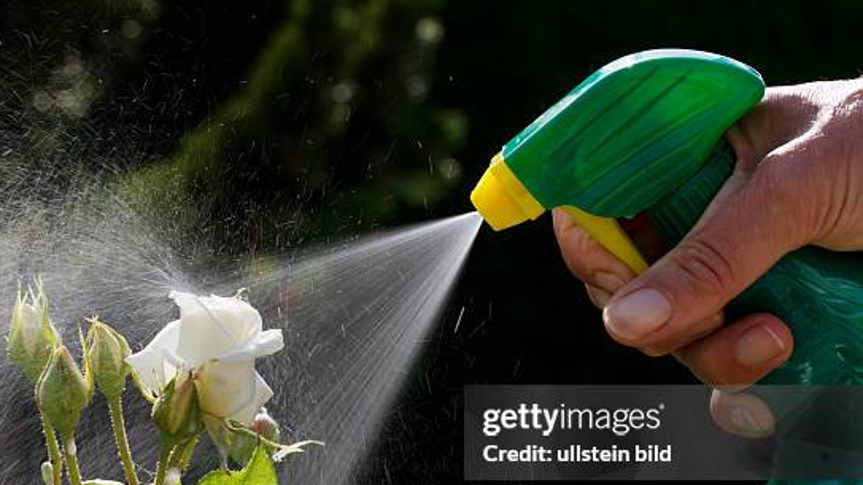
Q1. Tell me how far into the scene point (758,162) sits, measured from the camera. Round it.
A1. 80 centimeters

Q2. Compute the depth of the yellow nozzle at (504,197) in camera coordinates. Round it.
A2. 78 centimeters

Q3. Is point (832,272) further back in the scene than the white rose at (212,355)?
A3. Yes

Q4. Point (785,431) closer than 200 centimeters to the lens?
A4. Yes

